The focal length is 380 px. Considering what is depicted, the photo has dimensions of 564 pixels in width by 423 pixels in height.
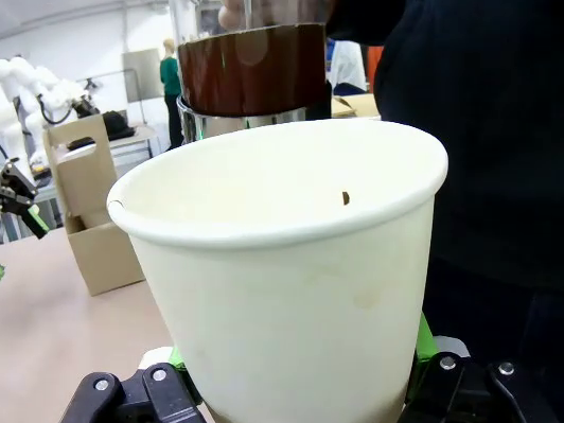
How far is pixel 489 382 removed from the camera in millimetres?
86

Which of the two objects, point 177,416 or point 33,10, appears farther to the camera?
point 33,10

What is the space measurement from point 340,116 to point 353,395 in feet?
5.418

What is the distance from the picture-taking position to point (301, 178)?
0.135m

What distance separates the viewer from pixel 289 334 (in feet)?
0.233

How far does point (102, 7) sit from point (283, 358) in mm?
6732

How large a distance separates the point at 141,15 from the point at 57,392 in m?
6.513

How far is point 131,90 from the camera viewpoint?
5692mm

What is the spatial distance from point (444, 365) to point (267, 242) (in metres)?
0.069

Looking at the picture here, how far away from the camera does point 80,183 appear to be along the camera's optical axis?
507mm

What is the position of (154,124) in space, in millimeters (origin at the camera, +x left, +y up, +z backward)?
(2082, 1418, -5970)

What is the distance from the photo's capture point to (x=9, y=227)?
202.5 centimetres

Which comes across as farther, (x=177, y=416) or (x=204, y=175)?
(x=204, y=175)

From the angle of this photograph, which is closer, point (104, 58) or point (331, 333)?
point (331, 333)

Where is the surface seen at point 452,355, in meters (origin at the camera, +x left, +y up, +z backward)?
(-0.049, -0.041, -0.098)

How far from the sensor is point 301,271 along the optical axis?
0.064 metres

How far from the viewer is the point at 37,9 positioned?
4000 millimetres
